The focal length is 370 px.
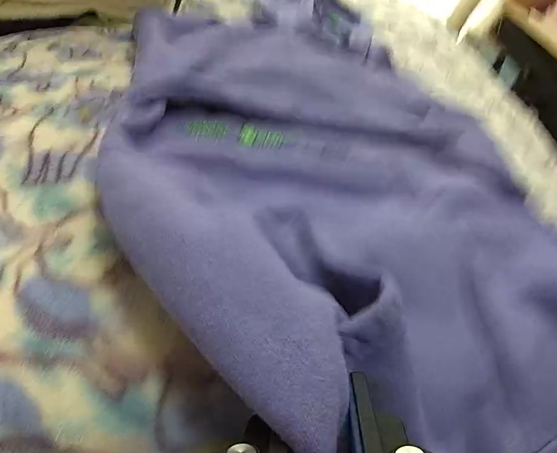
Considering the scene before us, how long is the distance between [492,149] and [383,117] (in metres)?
0.212

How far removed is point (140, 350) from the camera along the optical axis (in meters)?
0.154

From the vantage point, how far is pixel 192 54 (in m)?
0.328

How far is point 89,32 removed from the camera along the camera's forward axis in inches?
13.70

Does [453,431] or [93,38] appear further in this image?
[93,38]

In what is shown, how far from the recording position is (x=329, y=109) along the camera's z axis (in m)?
0.346

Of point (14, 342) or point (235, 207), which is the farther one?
point (235, 207)

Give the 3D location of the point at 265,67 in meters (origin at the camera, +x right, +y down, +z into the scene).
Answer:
(-0.016, -0.159, 0.350)

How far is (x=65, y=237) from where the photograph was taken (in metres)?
0.184

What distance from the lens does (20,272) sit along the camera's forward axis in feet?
0.513

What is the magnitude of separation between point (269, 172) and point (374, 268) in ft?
0.342

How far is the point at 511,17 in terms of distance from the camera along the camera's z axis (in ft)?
3.629

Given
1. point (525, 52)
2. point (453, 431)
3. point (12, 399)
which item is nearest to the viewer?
point (12, 399)

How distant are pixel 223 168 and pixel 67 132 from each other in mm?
124

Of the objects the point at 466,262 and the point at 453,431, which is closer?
the point at 453,431

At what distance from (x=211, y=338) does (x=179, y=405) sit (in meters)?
0.063

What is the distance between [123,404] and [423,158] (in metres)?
0.356

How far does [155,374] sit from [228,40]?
0.345 meters

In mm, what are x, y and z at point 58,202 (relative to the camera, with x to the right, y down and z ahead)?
(-133, -19, 198)

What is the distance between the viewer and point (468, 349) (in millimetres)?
185

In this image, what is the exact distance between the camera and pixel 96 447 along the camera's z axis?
11.7 cm

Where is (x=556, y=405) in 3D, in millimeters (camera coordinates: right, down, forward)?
(181, 110, 172)

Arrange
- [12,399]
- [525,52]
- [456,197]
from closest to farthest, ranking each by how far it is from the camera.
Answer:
[12,399] < [456,197] < [525,52]
